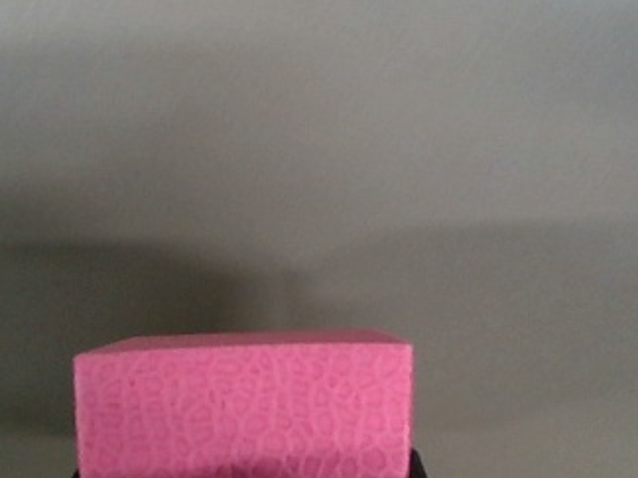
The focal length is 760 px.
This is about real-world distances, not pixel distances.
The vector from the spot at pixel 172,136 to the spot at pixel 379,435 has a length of 13.8 cm.
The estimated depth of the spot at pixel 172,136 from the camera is 24.2 cm.
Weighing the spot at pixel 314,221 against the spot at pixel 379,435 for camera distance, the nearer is the spot at pixel 379,435.
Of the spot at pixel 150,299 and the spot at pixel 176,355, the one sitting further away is the spot at pixel 150,299.
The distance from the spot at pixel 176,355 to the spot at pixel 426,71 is 13.7 cm.
